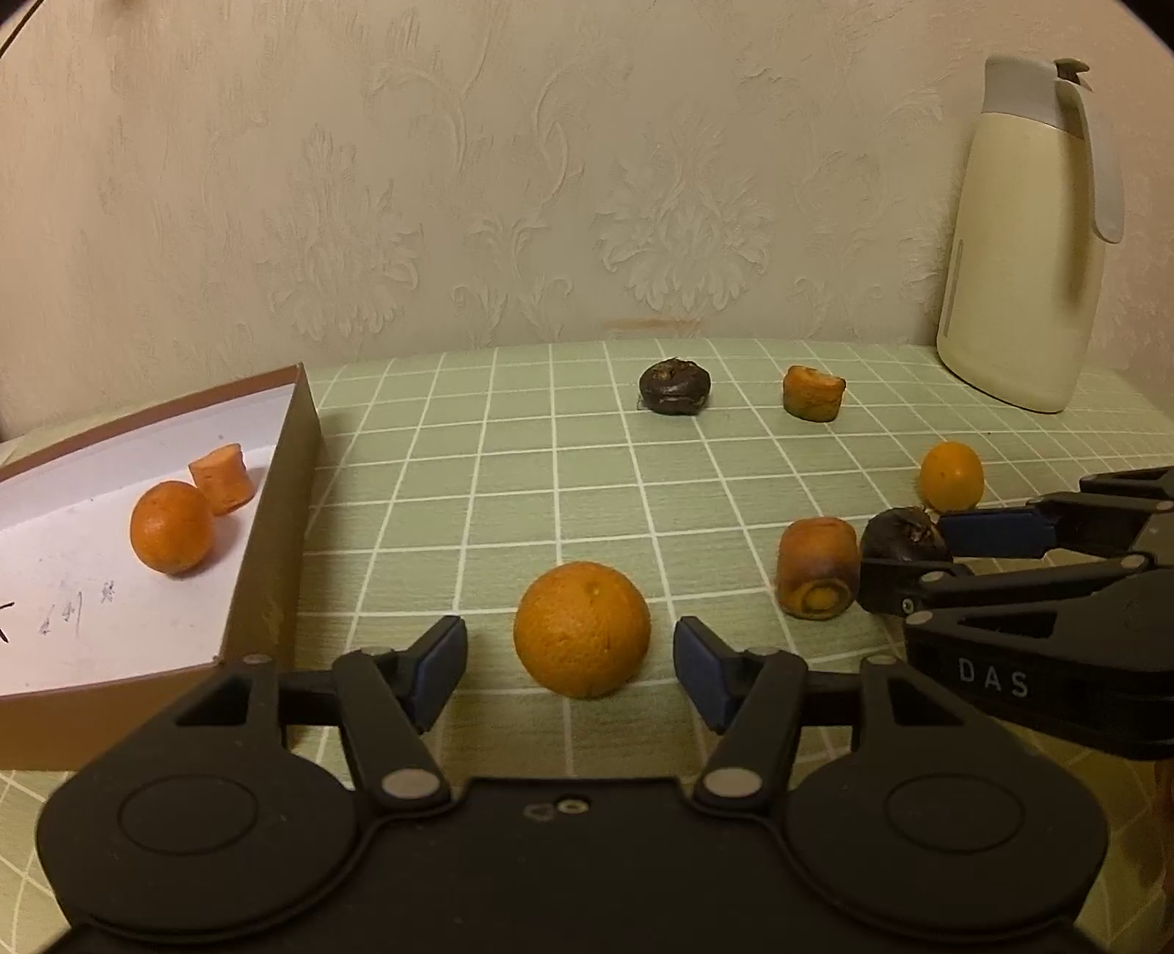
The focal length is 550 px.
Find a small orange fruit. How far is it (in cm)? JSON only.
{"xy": [580, 624], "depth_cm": 14.3}
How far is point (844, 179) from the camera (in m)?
0.339
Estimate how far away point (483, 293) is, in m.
0.386
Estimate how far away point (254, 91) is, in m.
0.266
